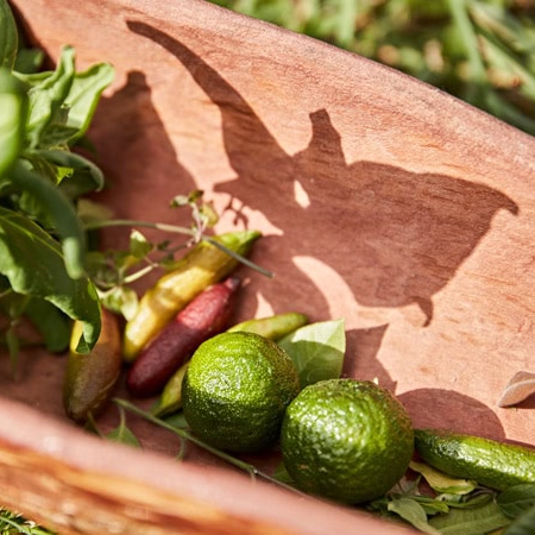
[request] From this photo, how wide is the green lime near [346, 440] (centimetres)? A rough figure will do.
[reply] About 4 centimetres.
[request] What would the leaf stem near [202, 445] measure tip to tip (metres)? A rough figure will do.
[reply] Best guess, 0.07 metres.
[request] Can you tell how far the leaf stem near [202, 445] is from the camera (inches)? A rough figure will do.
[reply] It's 18 inches away.
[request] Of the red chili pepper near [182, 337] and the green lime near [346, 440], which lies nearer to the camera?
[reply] The green lime, it seems.
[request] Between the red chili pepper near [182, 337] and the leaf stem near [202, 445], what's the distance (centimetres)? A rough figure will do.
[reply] Just about 5 centimetres.
